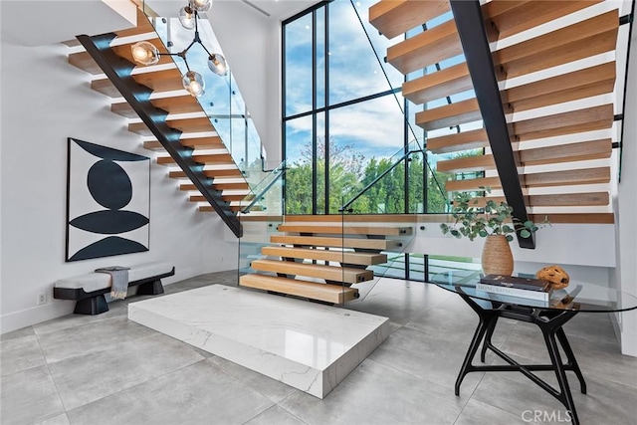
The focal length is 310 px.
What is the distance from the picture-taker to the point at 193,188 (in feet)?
18.2

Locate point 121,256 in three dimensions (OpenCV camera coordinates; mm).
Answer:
(-2893, 645, 4566)

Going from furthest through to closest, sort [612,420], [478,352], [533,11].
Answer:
[478,352] → [533,11] → [612,420]

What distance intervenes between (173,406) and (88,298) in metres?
2.58

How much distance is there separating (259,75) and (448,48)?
6.01m

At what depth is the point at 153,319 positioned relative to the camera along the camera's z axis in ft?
10.8

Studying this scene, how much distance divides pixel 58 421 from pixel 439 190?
4564mm

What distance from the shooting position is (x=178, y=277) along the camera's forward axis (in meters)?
5.63

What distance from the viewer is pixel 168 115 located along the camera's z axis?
430 cm

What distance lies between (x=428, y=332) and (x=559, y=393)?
1.33 meters

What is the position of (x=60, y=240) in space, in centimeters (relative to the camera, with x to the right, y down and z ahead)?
(-313, 34, 376)

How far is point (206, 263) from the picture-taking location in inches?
246

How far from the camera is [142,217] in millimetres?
4879

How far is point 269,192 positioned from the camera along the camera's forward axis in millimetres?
5125

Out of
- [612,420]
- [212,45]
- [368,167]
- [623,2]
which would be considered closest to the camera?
[612,420]

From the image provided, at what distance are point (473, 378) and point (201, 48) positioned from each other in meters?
4.69

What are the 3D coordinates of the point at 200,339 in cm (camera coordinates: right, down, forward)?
(-107, 116, 282)

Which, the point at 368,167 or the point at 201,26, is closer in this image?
the point at 201,26

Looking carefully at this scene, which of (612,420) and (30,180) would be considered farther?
(30,180)

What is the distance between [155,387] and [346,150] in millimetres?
5375

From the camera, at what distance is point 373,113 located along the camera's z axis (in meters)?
6.25

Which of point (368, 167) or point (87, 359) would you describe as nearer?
point (87, 359)

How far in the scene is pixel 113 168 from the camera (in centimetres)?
440
